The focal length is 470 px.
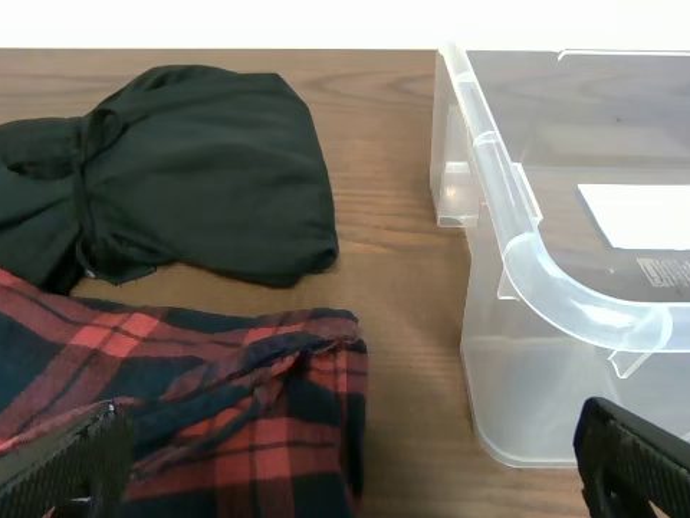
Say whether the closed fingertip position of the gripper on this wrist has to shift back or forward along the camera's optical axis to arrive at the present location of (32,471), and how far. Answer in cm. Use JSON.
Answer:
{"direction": "back", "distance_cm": 2.4}

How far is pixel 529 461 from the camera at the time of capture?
21.7cm

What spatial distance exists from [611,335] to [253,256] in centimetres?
20.2

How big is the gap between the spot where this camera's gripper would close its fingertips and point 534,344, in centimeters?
10.1

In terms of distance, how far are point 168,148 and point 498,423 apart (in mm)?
254

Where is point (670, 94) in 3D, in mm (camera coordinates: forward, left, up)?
(339, -238, 121)

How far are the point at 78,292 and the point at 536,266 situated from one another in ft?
0.889

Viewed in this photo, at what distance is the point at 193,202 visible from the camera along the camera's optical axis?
0.944 ft

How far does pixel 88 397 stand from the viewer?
199 millimetres

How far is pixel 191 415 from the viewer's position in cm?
18.7

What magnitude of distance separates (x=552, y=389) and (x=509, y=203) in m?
0.075

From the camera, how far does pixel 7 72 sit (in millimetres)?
509

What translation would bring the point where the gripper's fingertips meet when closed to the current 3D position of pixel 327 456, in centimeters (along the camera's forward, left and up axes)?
(9.1, 0.6, -4.5)

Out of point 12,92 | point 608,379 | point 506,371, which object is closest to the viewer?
point 608,379

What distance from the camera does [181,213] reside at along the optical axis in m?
0.284

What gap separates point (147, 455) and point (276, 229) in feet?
0.487

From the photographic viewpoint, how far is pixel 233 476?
17.6 cm

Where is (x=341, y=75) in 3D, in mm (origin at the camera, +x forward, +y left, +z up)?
(509, 4, 200)

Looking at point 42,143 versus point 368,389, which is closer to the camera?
point 368,389

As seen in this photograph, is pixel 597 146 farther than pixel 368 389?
Yes

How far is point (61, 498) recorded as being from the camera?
7.9 cm

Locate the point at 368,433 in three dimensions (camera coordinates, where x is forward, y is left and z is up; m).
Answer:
(0.230, -0.012, -0.086)

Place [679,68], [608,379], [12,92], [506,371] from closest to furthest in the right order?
[608,379]
[506,371]
[679,68]
[12,92]

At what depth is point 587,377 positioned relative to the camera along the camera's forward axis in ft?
0.544

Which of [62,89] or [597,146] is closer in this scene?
[597,146]

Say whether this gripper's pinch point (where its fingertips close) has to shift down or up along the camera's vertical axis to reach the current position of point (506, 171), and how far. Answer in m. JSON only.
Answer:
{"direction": "up", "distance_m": 0.066}

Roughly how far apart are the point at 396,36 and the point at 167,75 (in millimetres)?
295
